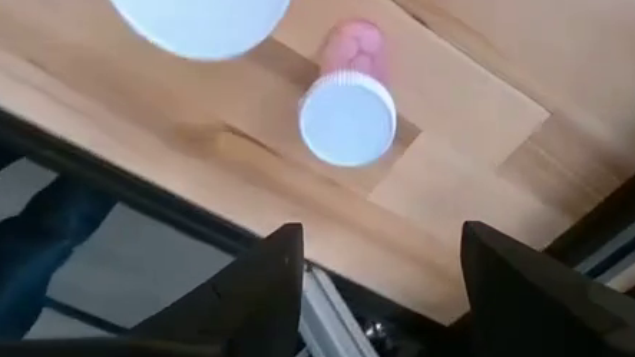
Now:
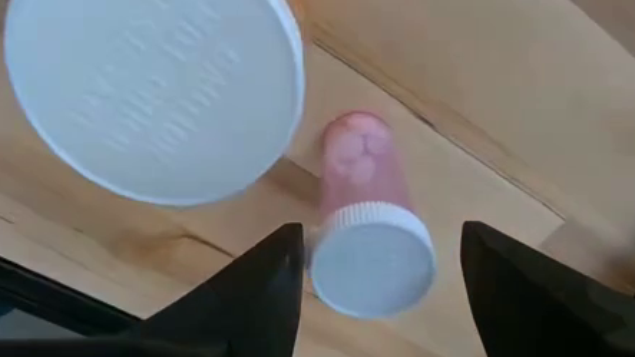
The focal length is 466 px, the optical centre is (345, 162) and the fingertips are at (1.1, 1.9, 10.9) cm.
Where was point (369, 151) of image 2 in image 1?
[363, 50]
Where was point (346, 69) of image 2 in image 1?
out of view
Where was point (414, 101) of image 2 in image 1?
[410, 3]
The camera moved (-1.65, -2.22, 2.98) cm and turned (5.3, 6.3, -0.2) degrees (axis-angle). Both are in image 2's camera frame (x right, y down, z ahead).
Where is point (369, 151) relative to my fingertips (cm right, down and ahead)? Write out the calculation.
Match in image 1: (363, 50)
Lens distortion: small
Without the rotation = (363, 50) rotated by (-5.3, -6.3, 0.2) degrees = (312, 95)
Shift in x = 312 - 369 = -57 px
Pixels from centre = 312 - 345 = -33 px
Depth = (focal length * move right - pixels from centre * move ahead) / shift = (466 * (-1.65) - (-33) * 2.98) / (-57) = (-768.9 - (-98.34)) / (-57) = -670.56 / (-57) = 11.8 cm
Right of the camera = (x - centre x) * depth / focal length = (369 - 345) * 11.8 / 466 = 0.6 cm
Down from the camera = (y - centre y) * depth / focal length = (151 - 162) * 11.8 / 466 = -0.3 cm
Offset = (right, down, depth) - fingertips = (0.6, -0.3, 11.8) - (1.1, 1.9, 10.9) = (-0.5, -2.2, 0.9) cm
Between the fingers? no
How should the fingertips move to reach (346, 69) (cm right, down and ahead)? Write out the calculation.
Match in image 1: out of view, so can't triangulate
Depth by eye ≈ 13.6 cm
Right of the camera = (x - centre x) * depth / focal length = (346 - 345) * 13.6 / 466 = 0.0 cm
Down from the camera = (y - centre y) * depth / focal length = (69 - 162) * 13.6 / 466 = -2.7 cm
Offset = (right, down, depth) - fingertips = (0.0, -2.7, 13.6) - (1.1, 1.9, 10.9) = (-1.1, -4.6, 2.7) cm
Between the fingers? no
